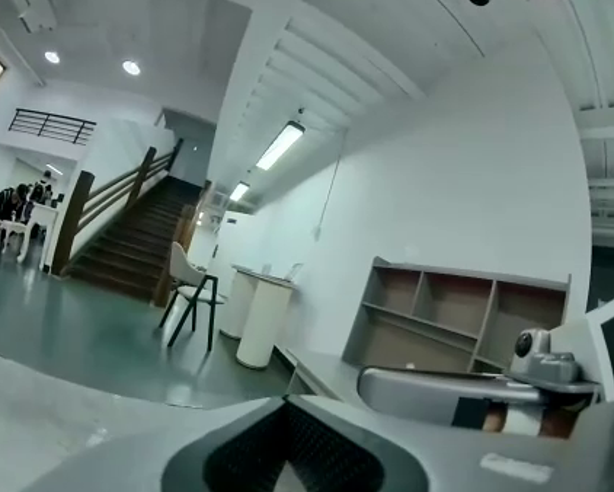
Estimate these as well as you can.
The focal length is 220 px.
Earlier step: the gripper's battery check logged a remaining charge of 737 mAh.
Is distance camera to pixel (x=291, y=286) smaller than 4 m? yep
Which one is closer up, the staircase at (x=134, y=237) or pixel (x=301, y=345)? That would be pixel (x=301, y=345).
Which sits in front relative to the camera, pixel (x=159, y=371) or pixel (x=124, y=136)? Pixel (x=159, y=371).
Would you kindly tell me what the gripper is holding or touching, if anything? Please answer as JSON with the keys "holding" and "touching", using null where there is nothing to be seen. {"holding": null, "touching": null}
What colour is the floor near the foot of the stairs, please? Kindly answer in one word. Green
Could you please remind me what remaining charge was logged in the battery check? It was 737 mAh.
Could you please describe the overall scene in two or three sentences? This is a wide-angle, tilted view of an indoor space with white walls and bright ceiling lights. Dark steps with railings rise on the left, and a chair stands near a tall, pale table around the middle. On the right is a desk with an open shelf unit, and part of the gripper shows along the bottom edge.
